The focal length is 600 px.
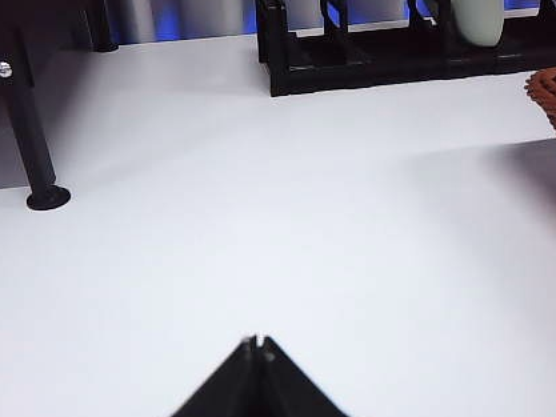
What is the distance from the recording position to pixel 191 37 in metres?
0.77

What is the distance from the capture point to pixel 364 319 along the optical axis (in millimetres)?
294

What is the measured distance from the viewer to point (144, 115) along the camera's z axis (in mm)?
534

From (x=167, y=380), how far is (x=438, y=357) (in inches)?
4.76

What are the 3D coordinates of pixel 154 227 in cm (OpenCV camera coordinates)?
(-7.7, 1.2, 37.4)

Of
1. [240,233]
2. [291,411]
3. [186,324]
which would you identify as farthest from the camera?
[240,233]

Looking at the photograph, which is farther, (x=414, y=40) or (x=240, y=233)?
(x=414, y=40)

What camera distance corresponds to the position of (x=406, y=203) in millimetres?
387

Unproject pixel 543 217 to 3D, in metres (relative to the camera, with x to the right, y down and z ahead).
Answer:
(0.158, 0.006, 0.367)

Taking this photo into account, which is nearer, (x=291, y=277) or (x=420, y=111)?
(x=291, y=277)

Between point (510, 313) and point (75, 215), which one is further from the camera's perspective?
point (75, 215)

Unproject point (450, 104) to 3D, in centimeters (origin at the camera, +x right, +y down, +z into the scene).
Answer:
(14.6, -8.8, 52.5)

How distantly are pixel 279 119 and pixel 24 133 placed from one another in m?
0.22

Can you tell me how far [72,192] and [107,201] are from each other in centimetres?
3.1

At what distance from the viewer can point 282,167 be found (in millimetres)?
439

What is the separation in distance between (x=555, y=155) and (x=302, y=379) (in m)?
0.39

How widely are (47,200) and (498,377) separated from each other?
291mm

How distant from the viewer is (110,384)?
261 mm

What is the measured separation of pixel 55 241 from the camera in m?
0.36

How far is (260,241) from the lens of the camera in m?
0.35

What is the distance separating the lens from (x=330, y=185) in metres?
0.41

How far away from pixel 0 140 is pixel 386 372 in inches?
14.98

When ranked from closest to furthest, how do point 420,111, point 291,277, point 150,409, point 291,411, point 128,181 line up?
1. point 291,411
2. point 150,409
3. point 291,277
4. point 128,181
5. point 420,111
